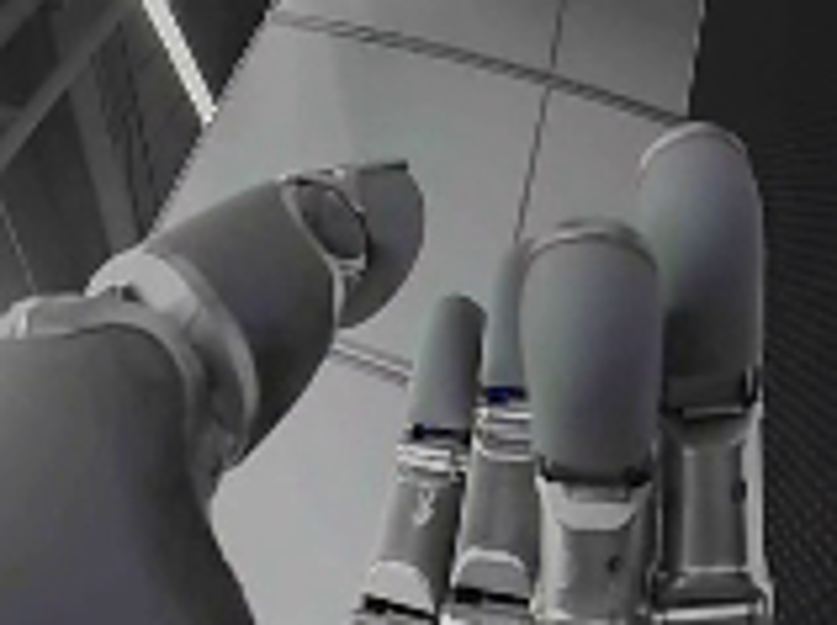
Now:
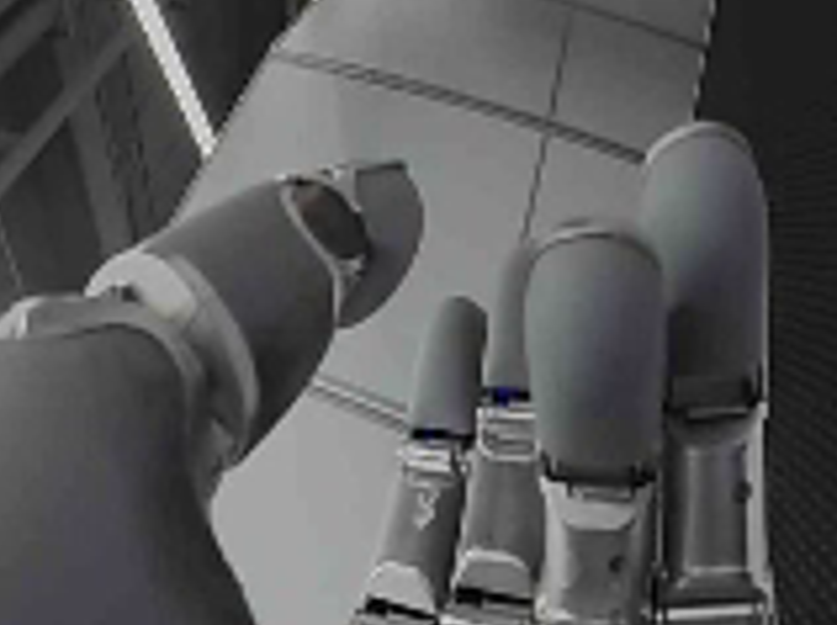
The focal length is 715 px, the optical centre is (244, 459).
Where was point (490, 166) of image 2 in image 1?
[490, 125]
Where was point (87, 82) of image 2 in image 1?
[84, 53]
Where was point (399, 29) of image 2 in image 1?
out of view
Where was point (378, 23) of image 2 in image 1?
out of view
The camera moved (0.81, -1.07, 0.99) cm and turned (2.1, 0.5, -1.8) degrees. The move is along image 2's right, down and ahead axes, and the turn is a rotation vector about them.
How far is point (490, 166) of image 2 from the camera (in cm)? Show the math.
In image 1: (490, 125)
Lens distortion: too large to triangulate
Estimated depth ≈ 167.7 cm
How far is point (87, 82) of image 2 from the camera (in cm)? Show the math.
In image 1: (84, 53)
Lens distortion: too large to triangulate
Estimated depth ≈ 252.0 cm
